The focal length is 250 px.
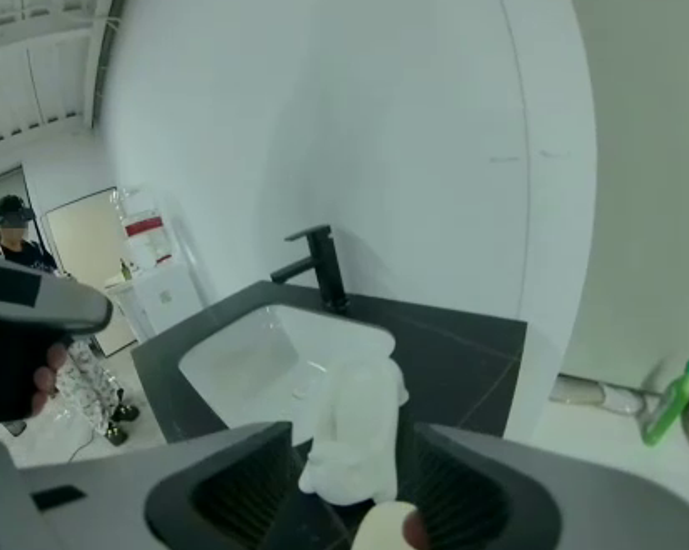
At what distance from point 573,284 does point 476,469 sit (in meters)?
0.386

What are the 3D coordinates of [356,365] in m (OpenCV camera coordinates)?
(0.012, 0.097, 0.258)

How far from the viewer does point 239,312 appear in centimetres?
65.1

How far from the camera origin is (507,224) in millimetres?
337

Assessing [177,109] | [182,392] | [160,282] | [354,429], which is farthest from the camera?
[160,282]

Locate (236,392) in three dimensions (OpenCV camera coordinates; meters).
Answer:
(-0.244, 0.259, 0.502)

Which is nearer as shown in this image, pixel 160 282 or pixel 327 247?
pixel 327 247

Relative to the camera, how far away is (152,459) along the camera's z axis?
0.056 metres

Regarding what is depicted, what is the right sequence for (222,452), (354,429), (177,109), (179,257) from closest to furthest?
(222,452)
(354,429)
(177,109)
(179,257)

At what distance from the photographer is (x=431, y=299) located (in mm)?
471

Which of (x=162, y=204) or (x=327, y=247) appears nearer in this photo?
(x=327, y=247)

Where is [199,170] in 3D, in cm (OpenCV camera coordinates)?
(-53.6, -39.4, 84.2)

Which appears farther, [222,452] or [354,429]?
[354,429]

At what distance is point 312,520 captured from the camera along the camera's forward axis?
166 mm

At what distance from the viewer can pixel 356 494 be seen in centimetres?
16.5

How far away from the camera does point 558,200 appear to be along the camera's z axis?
280 mm

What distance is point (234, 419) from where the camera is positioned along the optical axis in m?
0.427

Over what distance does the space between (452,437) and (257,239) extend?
2.527ft

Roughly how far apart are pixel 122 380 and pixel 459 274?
8.626ft

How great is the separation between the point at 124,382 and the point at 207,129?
220.6cm

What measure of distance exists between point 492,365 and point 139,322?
2.024m

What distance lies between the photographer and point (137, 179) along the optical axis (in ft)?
4.888

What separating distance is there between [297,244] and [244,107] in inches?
15.40
